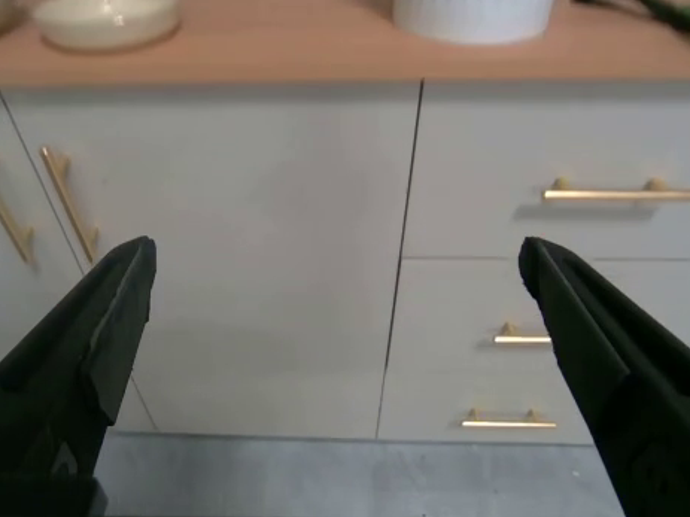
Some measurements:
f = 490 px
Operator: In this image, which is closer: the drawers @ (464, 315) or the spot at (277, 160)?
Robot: The spot at (277, 160)
